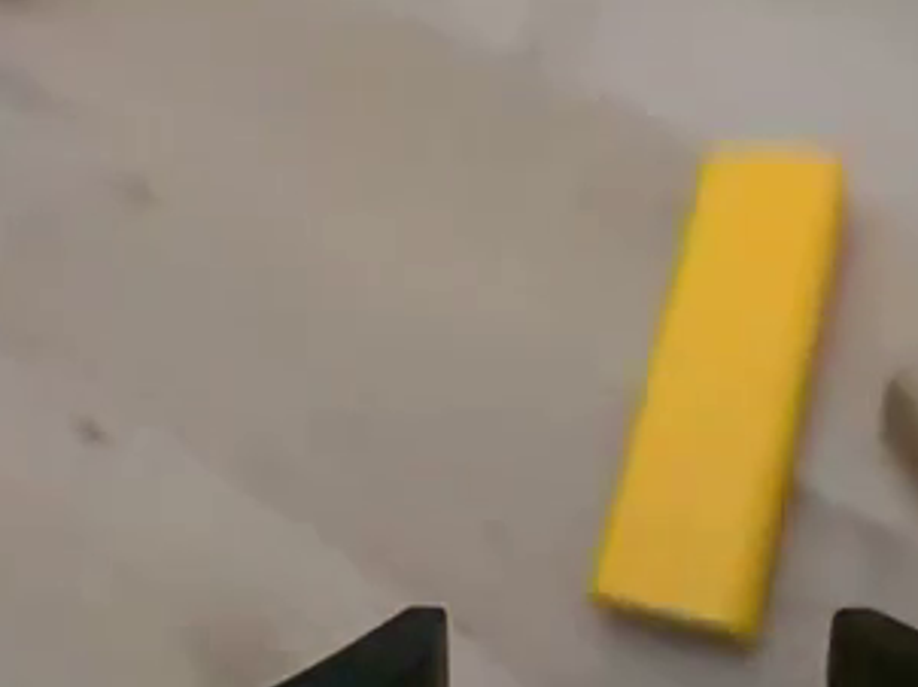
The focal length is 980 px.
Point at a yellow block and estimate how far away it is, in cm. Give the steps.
Position in the image: (715, 433)
Opposite edges: (653, 369), (804, 400)
Span in the image = sqrt((804 - 653)**2 + (400 - 369)**2) = 154 px
Physical span ~ 2.2 cm
Depth = focal length * physical span / span in the image = 980 * 2.2 / 154 = 14.0 cm
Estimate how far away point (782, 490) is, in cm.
13.7
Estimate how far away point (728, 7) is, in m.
0.18
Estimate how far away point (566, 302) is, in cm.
16.5
